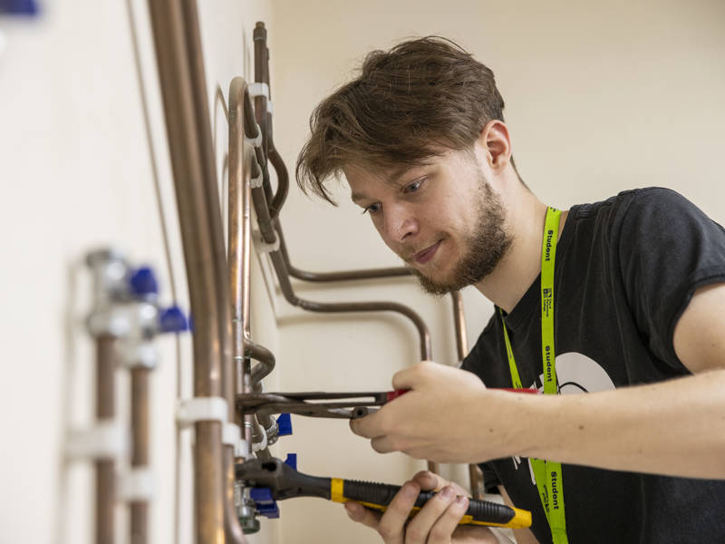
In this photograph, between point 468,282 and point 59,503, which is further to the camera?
point 468,282

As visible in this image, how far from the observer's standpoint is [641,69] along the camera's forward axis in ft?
5.58

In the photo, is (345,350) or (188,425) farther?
(345,350)

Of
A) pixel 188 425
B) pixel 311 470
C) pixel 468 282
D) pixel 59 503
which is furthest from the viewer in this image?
pixel 311 470

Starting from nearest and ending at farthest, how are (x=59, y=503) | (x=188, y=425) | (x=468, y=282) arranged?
(x=59, y=503) → (x=188, y=425) → (x=468, y=282)

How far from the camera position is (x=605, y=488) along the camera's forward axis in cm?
101

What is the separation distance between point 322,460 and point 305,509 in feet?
0.33

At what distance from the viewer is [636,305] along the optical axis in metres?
0.91

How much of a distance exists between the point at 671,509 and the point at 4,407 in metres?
0.82

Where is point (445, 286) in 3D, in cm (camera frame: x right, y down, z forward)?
(13, 2, 116)

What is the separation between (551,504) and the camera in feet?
3.47

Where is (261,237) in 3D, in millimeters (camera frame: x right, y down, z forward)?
(-179, -62, 1274)

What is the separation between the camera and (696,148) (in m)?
1.63

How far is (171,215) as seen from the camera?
688 mm

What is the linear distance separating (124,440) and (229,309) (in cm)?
22

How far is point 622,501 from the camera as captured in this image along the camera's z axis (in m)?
1.00

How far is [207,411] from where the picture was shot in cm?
59

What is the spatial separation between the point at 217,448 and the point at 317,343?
949 millimetres

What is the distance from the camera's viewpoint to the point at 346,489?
77 cm

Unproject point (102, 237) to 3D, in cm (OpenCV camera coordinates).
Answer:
(-19, -2, 51)

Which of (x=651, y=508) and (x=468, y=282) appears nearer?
(x=651, y=508)

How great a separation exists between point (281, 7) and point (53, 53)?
1.41m

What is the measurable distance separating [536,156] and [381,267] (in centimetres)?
44
